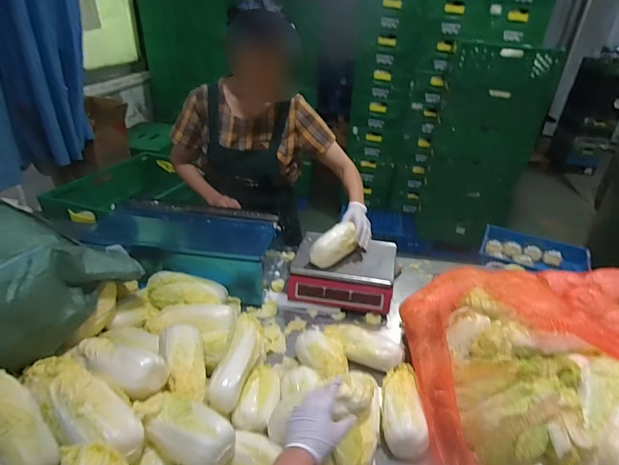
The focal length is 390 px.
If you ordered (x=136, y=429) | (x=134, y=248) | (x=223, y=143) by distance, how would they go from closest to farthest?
(x=136, y=429), (x=134, y=248), (x=223, y=143)

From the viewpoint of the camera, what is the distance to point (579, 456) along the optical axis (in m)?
0.505

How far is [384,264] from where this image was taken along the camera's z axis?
111.9 centimetres

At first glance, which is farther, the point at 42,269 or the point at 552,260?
the point at 552,260

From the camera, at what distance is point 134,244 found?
3.507ft

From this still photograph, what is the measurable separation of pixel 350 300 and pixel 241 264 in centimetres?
32.8

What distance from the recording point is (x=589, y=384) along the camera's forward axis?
0.585m

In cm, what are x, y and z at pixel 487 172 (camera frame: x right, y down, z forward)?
(115.1, -38.2, 249.2)

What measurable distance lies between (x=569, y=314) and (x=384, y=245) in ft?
1.766

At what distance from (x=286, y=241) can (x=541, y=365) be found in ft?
3.046

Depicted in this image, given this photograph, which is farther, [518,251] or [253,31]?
[518,251]

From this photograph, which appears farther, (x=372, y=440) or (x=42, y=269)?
(x=42, y=269)

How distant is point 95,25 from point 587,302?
2798 mm

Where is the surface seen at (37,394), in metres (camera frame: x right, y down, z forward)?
(-0.429, 0.260, 0.638)

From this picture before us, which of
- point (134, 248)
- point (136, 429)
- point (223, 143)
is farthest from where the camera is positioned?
point (223, 143)

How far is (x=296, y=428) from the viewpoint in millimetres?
518

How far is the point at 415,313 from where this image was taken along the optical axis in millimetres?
893

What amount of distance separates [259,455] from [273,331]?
0.379 m

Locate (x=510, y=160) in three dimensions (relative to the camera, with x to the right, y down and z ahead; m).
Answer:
(1.285, -0.453, 2.465)

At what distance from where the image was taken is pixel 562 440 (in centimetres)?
51.8

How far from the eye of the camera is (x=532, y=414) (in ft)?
1.845

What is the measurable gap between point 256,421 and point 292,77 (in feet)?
3.301

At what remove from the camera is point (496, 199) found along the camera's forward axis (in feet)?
8.183
